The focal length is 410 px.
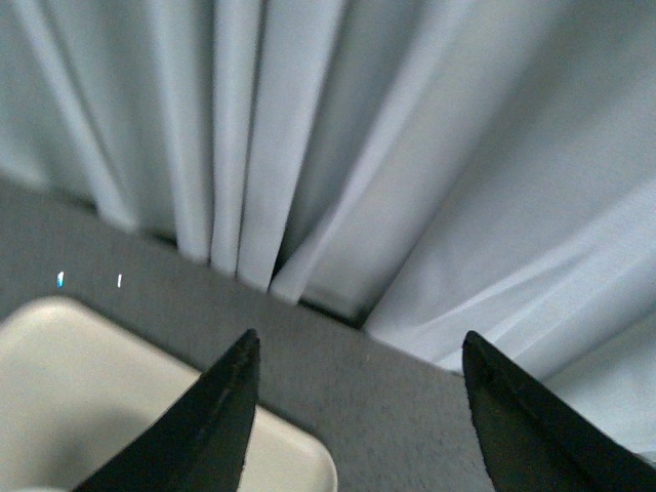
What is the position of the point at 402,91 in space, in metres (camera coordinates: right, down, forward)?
(0.037, -0.080, 0.205)

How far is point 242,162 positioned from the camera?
29.1 centimetres

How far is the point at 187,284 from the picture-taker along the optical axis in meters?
0.38

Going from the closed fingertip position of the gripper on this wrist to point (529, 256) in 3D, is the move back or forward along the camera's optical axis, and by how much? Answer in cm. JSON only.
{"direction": "forward", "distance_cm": 12.6}

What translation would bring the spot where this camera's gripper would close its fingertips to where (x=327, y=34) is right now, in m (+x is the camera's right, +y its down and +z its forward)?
(-0.008, -0.127, 0.094)

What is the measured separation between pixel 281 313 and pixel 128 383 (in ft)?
0.46

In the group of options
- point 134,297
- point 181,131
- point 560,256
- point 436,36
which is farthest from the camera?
point 134,297

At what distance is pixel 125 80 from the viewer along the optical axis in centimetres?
32.0

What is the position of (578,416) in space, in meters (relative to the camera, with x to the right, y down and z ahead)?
(0.044, 0.029, 0.071)

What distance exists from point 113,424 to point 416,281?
0.839 feet

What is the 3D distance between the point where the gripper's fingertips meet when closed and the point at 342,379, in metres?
0.28

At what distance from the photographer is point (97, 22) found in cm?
27.8

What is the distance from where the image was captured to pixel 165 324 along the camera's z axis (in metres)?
0.35

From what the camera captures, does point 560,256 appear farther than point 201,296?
No

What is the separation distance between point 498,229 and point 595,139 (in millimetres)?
73

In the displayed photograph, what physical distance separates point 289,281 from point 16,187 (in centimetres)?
28.6

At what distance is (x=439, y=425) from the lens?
1.182 feet

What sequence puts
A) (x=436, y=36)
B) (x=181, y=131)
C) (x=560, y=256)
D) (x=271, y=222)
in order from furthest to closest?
(x=271, y=222)
(x=181, y=131)
(x=560, y=256)
(x=436, y=36)

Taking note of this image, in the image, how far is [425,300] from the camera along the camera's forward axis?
31.9cm

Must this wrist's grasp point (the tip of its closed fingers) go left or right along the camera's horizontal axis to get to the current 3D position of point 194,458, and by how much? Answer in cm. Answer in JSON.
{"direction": "left", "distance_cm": 2.8}

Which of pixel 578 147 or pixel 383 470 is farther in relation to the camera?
pixel 383 470

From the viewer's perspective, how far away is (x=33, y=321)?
331 millimetres

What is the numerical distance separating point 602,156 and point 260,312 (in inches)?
11.45

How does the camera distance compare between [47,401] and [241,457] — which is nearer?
[241,457]

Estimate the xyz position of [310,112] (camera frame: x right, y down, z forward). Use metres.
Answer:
(-0.011, -0.080, 0.235)

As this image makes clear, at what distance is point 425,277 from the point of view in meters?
0.31

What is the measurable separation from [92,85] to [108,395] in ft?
0.79
